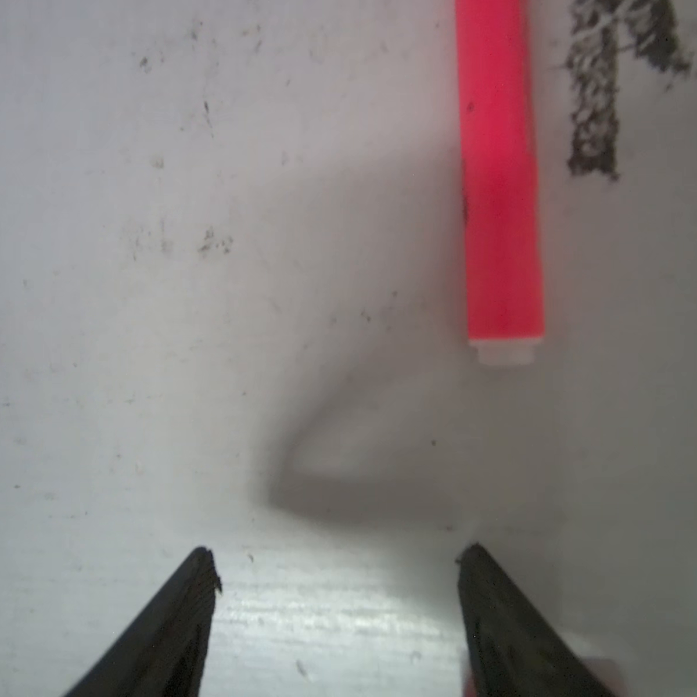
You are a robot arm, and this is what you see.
In the plane at right angles to the fingers, the tool must move to align with the pink pen seen at [499, 182] by 3.4 cm to the right and 7.9 cm up.
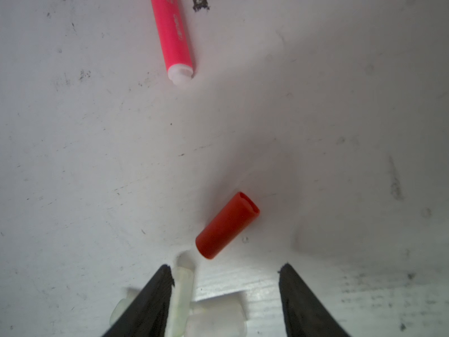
In the plane at right angles to the fingers, the tool must move to align with the translucent caps seen at [181, 291] by 2.8 cm to the left and 3.7 cm down.
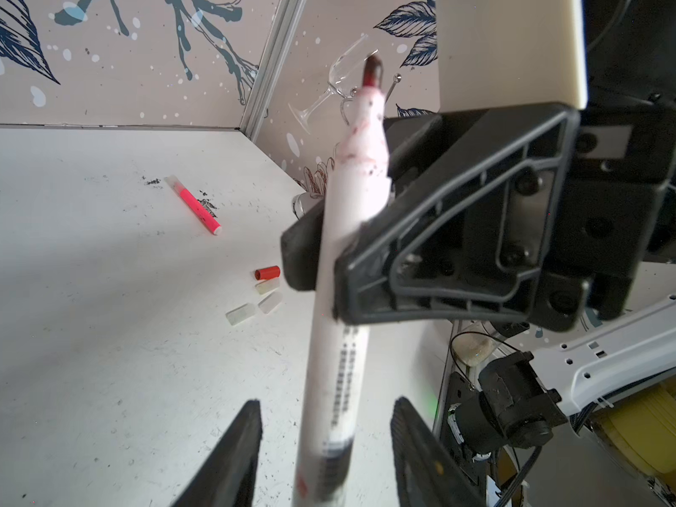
In the plane at right angles to the fingers, the tool must move to align with the white pen seen at [353, 210] by 0.7 cm to the right and 6.5 cm up.
